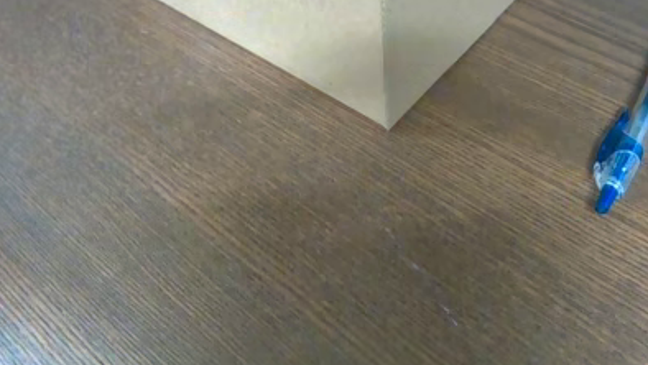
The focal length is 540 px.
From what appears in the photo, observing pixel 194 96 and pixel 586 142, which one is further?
pixel 194 96

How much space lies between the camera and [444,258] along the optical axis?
203 mm

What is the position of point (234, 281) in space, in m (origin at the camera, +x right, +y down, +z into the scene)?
(-0.035, 0.039, 0.210)

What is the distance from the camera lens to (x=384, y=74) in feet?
0.702

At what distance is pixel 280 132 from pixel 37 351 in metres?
0.133

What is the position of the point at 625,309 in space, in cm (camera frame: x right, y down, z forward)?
(10.7, 4.5, 18.2)

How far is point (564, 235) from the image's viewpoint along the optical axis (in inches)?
7.91

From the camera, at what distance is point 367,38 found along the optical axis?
0.669ft

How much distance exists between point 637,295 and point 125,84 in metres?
0.252

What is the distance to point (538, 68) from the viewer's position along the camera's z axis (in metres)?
0.250

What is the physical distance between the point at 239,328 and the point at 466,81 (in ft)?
0.497

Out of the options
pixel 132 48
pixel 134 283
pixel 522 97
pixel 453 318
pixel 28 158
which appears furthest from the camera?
pixel 132 48

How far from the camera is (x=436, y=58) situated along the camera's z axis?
239 millimetres

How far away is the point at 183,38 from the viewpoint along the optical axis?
0.295m

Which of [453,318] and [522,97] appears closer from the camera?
[453,318]

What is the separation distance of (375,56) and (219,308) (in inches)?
4.50

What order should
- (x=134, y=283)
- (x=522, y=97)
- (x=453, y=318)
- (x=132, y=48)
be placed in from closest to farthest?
(x=453, y=318), (x=134, y=283), (x=522, y=97), (x=132, y=48)

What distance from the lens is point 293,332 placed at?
0.195m

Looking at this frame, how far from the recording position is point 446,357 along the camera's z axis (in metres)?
0.182

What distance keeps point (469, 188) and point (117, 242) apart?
0.149 meters

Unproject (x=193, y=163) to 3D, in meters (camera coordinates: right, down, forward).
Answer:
(-0.059, -0.008, 0.246)

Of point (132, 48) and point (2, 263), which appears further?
point (132, 48)

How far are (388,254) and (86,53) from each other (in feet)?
0.675
